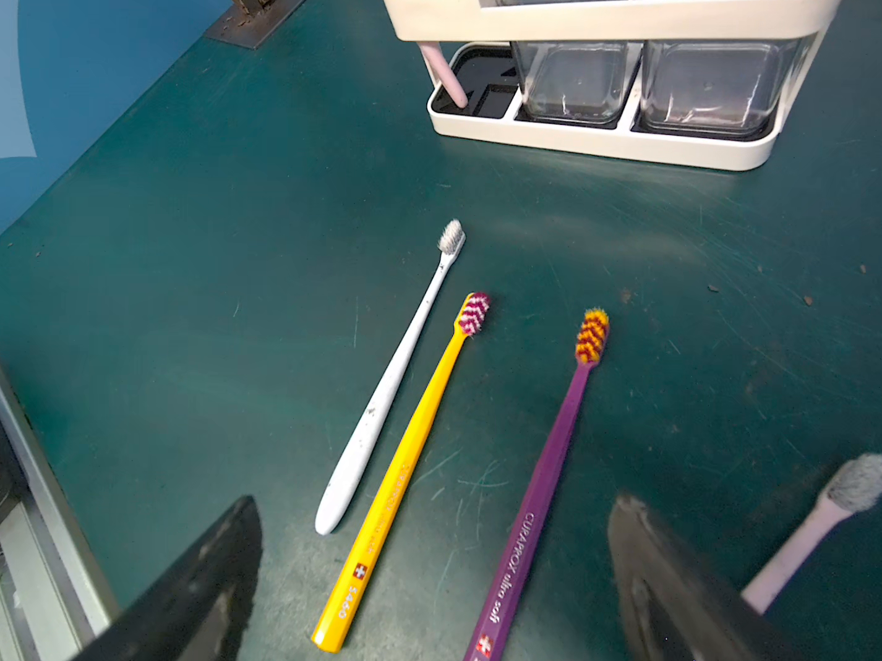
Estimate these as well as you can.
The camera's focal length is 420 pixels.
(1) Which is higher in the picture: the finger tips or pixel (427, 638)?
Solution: the finger tips
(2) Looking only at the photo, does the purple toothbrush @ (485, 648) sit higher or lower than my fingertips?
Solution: lower
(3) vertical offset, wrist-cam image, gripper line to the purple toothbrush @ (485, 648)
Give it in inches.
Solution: down 4.5
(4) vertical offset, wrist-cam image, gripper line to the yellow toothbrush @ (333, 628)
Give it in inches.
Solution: down 5.1
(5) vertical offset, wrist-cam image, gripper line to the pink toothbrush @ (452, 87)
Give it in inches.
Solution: up 2.9
